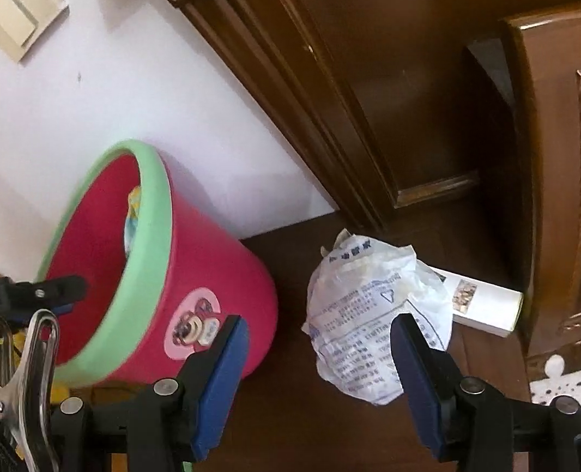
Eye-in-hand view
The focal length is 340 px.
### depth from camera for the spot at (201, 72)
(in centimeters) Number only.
27

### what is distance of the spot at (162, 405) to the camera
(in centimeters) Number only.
7

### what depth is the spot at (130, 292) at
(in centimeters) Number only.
21

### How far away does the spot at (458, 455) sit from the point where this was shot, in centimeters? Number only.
6

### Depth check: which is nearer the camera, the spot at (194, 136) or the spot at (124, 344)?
spot at (124, 344)

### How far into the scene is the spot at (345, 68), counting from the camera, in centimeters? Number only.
23

